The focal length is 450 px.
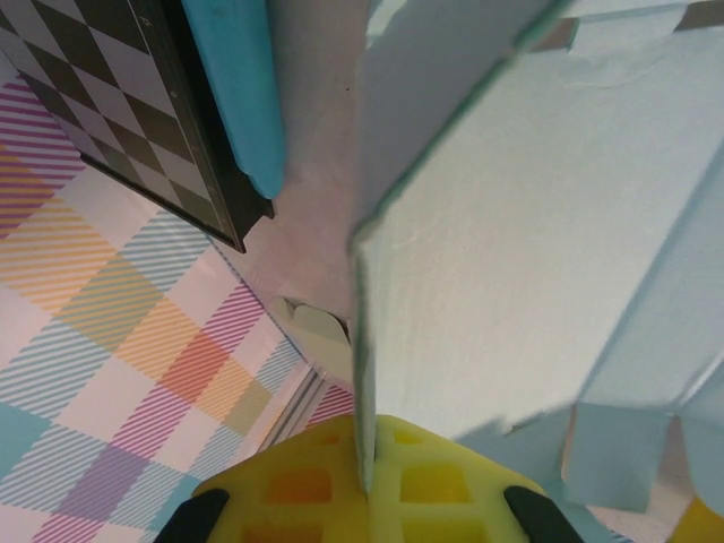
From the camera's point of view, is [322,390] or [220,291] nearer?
[220,291]

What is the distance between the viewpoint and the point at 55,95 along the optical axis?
12.18 inches

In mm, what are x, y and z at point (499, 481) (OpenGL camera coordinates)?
(21, -31, -65)

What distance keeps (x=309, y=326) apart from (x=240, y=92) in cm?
36.1

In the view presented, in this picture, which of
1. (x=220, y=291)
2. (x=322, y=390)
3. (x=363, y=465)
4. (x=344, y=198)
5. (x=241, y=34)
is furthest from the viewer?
(x=322, y=390)

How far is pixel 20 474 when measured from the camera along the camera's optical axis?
46.2 cm

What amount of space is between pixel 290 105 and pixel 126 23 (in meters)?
0.09

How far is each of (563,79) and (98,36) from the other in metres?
0.23

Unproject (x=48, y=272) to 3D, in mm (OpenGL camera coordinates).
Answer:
(-293, 1, -419)

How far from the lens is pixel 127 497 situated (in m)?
0.60

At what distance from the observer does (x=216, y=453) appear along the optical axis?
2.393ft

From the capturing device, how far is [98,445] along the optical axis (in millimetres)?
532

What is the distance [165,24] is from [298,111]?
8.1 cm

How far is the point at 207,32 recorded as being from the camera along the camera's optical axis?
18.2 centimetres

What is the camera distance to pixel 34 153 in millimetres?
377

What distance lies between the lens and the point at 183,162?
11.23 inches

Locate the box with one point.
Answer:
(509,260)

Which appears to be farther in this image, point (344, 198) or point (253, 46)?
point (344, 198)
